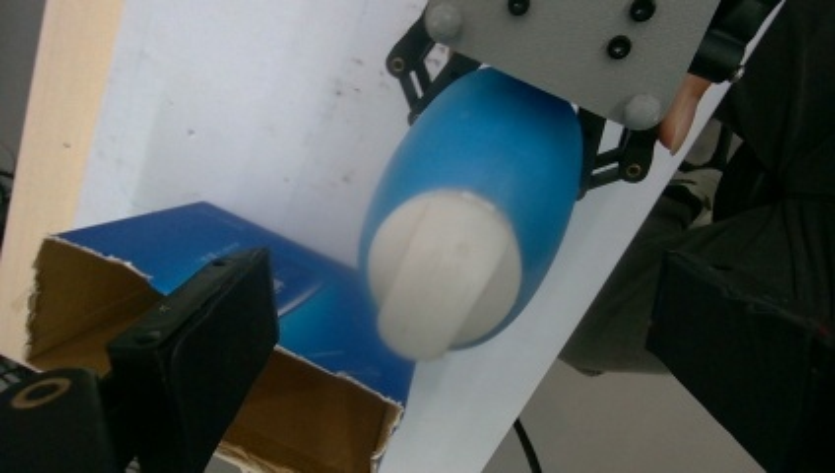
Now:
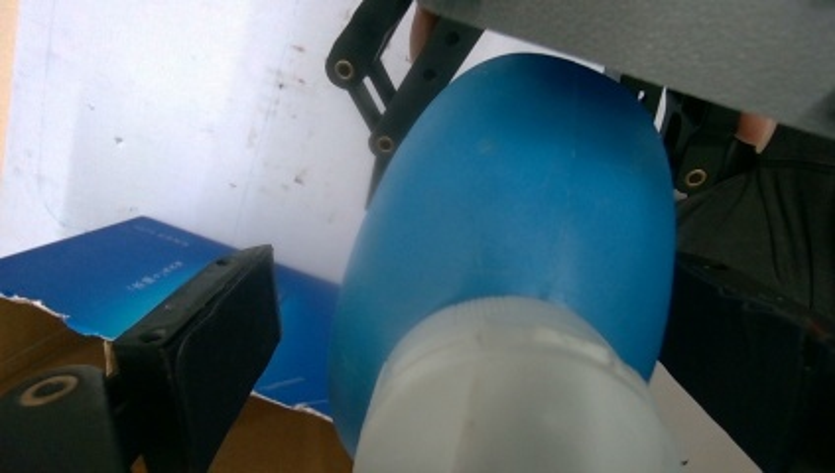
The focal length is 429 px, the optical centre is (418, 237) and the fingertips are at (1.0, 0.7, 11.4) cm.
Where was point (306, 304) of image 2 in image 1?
[340, 290]
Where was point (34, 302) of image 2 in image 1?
[125, 263]
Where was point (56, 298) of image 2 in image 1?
[141, 262]
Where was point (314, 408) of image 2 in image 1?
[352, 377]
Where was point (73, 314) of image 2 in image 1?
[156, 275]
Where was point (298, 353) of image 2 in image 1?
[336, 328]
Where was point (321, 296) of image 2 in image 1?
[357, 285]
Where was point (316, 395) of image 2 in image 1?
[353, 367]
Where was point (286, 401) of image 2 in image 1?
[330, 368]
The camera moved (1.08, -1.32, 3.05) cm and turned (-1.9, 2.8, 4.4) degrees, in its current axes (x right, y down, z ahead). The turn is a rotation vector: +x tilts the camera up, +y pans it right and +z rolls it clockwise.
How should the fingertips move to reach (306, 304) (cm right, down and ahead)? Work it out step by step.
In image 1: (340, 290)
Lens distortion: small
Corrected for the turn = (340, 290) rotated by (1.9, -2.8, -4.4) degrees = (322, 283)
Parallax in y = 283 − 304 = -21 px
Pixels from centre = 283 − 237 = 46 px
Depth = (focal length × move down − pixels from centre × move ahead) / parallax = (429 × (-1.32) − 46 × 3.05) / (-21) = (-566.28 − 140.3) / (-21) = -706.58 / (-21) = 33.6 cm
Right of the camera = (x − centre x) × depth / focal length = (306 − 418) × 33.6 / 429 = -8.8 cm
Down from the camera = (y − centre y) × depth / focal length = (304 − 237) × 33.6 / 429 = 5.2 cm
From the fingertips = (right, down, depth) − fingertips = (-8.8, 5.2, 33.6) − (1.0, 0.7, 11.4) = (-9.8, 4.5, 22.2) cm
Would closing now pinch that exact spot? no
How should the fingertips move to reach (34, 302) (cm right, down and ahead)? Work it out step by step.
In image 1: (125, 263)
Lens distortion: small
Corrected for the turn = (125, 263) rotated by (1.9, -2.8, -4.4) degrees = (96, 273)
Parallax in x = 96 − 34 = 62 px
Pixels from centre = 96 − 418 = -322 px
Depth = (focal length × move right − pixels from centre × move ahead) / parallax = (429 × 1.08 − (-322) × 3.05) / 62 = (463.32 − (-982.1)) / 62 = 1445.42 / 62 = 23.3 cm
Right of the camera ≈ -21.1 cm
Down from the camera ≈ 3.6 cm
From the fingertips = (right, down, depth) − fingertips = (-21.1, 3.6, 23.3) − (1.0, 0.7, 11.4) = (-22.1, 2.9, 11.9) cm
Would closing now pinch that exact spot? no
